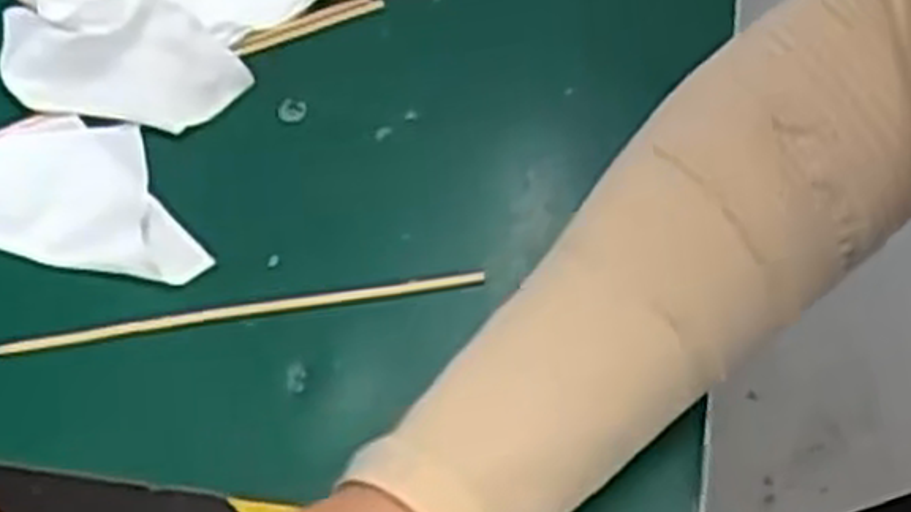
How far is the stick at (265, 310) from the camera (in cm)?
35.9
